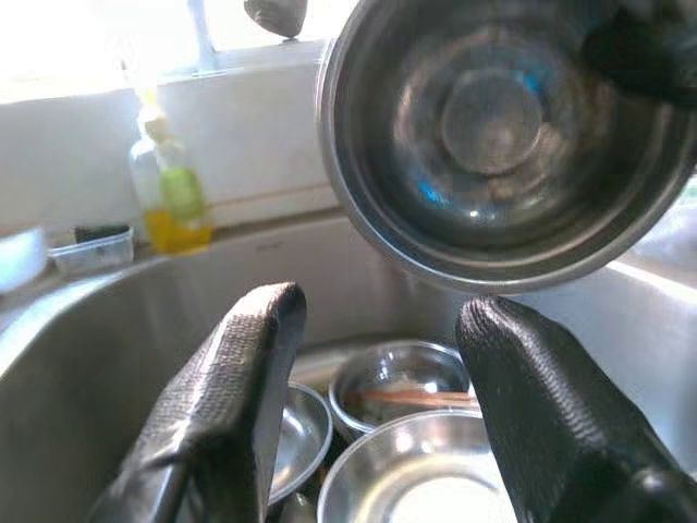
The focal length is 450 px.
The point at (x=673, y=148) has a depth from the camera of 14.3 centimetres.
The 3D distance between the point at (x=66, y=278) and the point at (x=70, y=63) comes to 32.6 centimetres.
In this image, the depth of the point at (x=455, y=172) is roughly 18.9 centimetres.
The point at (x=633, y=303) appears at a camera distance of 32.5 centimetres.
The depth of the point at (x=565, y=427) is 6.1 centimetres.
